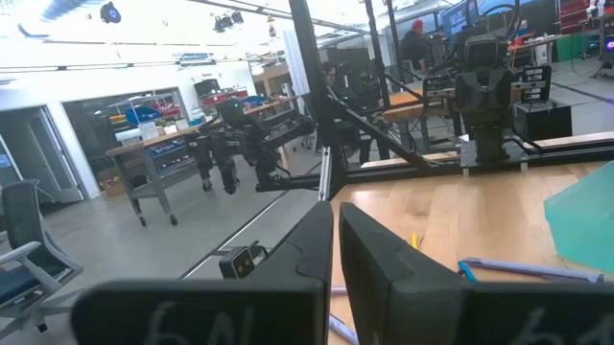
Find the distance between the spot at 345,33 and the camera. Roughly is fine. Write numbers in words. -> seventeen feet
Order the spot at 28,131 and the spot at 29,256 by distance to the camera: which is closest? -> the spot at 29,256
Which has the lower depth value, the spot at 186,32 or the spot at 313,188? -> the spot at 313,188
